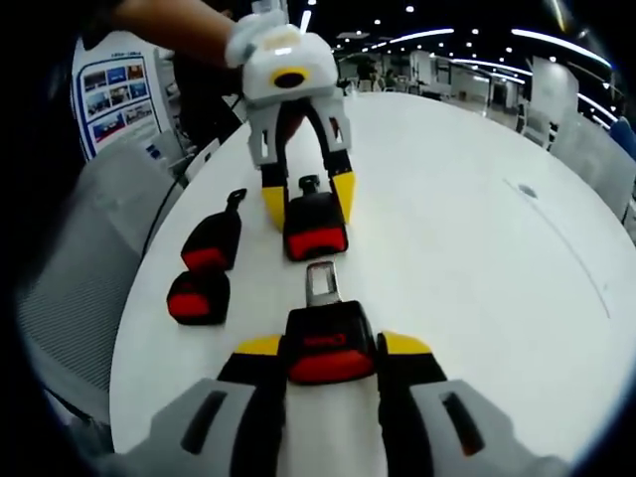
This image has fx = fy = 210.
How far is the surface at (445,200) from me, looking through this camera (centimetres)? Answer in JSON. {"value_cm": 21.6}
How far does the surface at (237,225) lie from the point of view of this shot (centimetres)? Answer in JSON. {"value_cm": 20.5}
Can you estimate how far the surface at (166,140) is from the surface at (404,341) (centimetres)? Answer in JSON. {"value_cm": 211.5}
How far off is the surface at (273,227) from whoever took this picture (centimetres)? Answer in JSON. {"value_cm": 21.6}
farther from camera: the surface at (440,176) or the surface at (166,140)? Answer in JSON. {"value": "surface at (166,140)"}
depth of the surface at (404,341)
[centimetres] Answer in JSON. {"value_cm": 9.0}
